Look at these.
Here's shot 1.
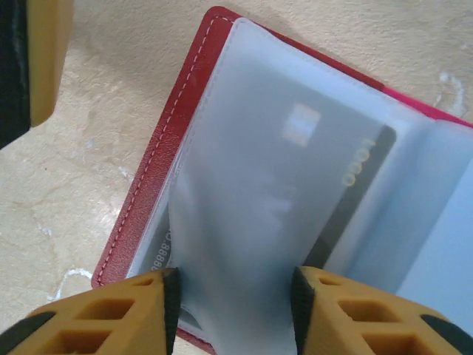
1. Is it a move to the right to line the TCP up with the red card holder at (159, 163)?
no
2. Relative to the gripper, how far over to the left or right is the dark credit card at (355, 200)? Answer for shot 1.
right 3.6 centimeters
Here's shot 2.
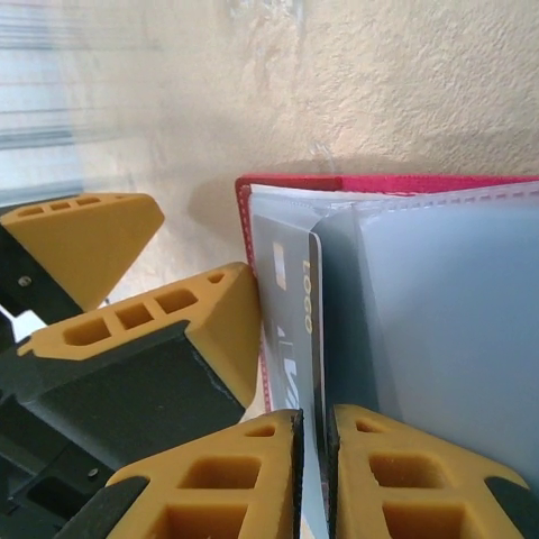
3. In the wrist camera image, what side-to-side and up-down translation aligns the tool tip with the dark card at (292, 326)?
left 0.6 centimeters, up 0.9 centimeters
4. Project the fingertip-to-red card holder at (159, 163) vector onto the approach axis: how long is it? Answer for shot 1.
approx. 2.3 centimeters
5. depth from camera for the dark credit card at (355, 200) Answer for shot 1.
approx. 8.8 centimeters
